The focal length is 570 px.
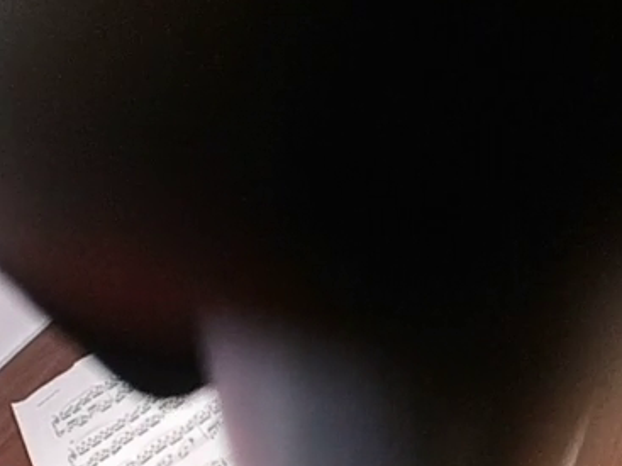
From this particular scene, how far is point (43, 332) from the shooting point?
21.29 inches

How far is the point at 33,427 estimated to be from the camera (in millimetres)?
430

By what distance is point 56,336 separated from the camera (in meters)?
0.528

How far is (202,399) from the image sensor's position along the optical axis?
41.8 centimetres

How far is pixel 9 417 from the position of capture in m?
0.447

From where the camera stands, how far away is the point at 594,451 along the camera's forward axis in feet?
1.012

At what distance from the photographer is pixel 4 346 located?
0.532 metres

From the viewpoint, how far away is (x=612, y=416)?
326 mm
